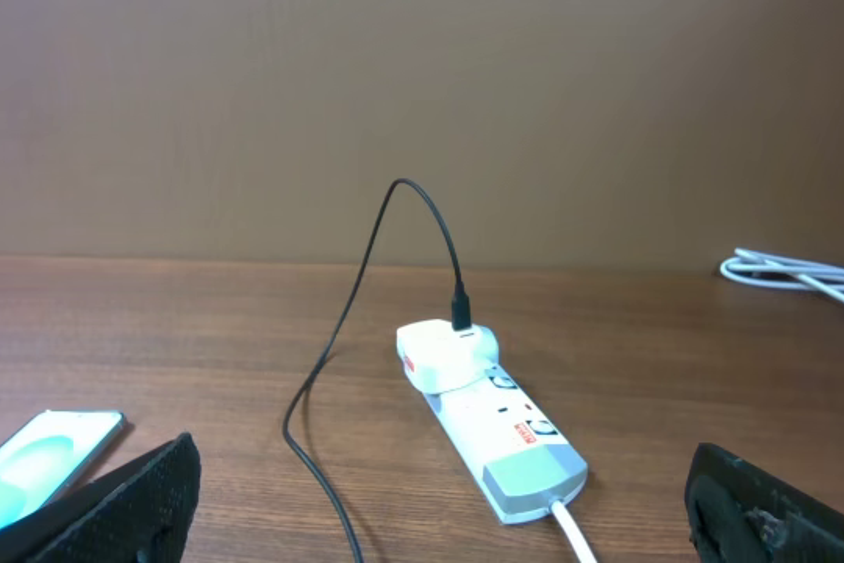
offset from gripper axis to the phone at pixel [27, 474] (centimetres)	left by 27; down by 18
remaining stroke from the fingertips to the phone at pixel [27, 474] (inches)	7
